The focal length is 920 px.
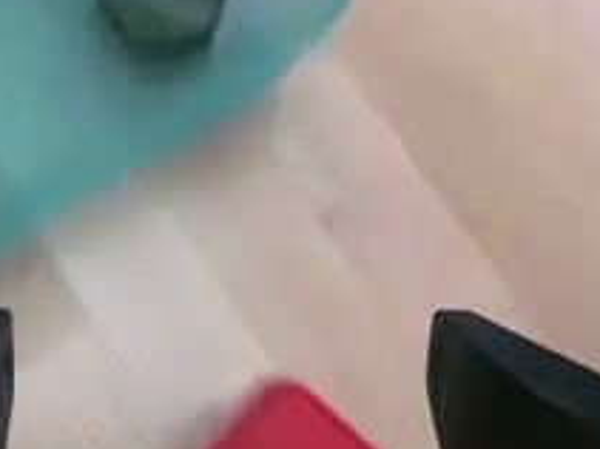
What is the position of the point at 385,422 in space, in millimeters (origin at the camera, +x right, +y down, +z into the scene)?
(28, 70, 343)

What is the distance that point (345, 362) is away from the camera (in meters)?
0.345

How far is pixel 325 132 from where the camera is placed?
1.212 feet

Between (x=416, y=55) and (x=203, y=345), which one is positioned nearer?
(x=203, y=345)

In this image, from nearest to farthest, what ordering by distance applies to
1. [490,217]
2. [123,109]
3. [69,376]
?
[69,376] → [123,109] → [490,217]

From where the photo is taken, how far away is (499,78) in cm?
39.6

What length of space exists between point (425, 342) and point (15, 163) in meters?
0.166

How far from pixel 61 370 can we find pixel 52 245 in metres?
0.046

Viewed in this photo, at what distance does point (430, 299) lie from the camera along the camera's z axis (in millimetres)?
361

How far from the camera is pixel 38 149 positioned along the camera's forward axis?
13.25 inches

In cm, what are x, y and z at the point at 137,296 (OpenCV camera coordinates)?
(-5.9, 2.6, 33.1)

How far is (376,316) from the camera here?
0.353 metres

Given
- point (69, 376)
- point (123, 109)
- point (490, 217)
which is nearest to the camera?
point (69, 376)

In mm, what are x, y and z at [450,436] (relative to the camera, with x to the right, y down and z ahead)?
(15, 23, 104)

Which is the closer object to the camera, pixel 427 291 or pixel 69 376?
pixel 69 376

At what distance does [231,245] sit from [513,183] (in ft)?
0.384

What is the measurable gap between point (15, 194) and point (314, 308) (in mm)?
118

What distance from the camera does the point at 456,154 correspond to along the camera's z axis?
1.250 ft

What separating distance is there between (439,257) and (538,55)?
0.102 metres

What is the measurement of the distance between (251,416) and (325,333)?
9.8 cm

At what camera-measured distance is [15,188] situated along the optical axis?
330 millimetres

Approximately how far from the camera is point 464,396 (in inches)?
3.95
